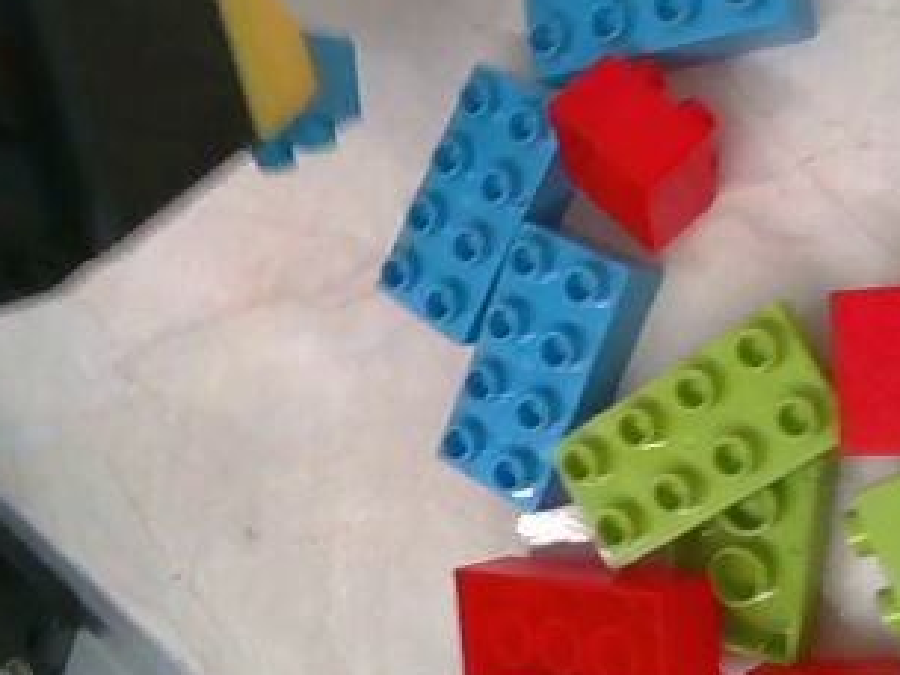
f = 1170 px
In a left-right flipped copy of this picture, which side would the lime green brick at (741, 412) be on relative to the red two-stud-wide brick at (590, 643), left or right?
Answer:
left
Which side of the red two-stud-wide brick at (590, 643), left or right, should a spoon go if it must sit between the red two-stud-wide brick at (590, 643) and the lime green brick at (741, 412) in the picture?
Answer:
right
